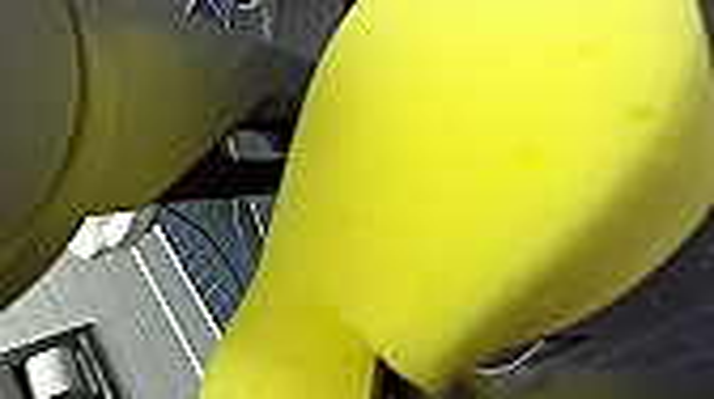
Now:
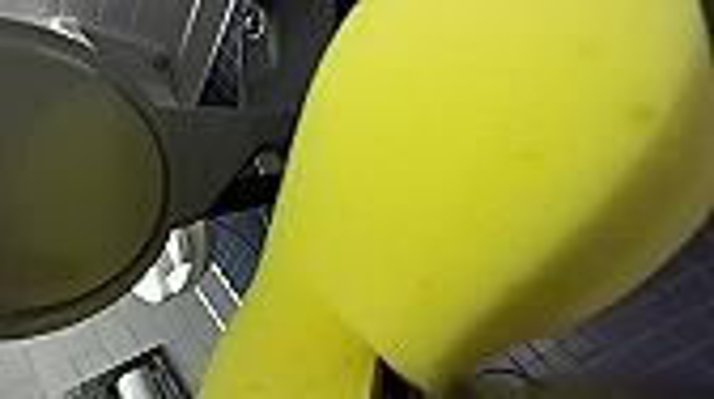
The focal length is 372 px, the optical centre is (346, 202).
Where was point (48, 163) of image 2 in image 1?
out of view
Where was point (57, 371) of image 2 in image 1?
out of view
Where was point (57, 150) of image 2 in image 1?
out of view
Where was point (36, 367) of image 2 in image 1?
out of view
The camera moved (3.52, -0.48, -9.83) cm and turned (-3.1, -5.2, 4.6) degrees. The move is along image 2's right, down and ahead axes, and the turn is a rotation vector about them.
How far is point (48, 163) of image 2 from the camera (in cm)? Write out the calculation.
Match in image 1: out of view, so can't triangulate
Estimated depth ≈ 15.5 cm
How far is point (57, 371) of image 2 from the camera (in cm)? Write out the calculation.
Match in image 1: out of view, so can't triangulate
Estimated depth ≈ 95.4 cm
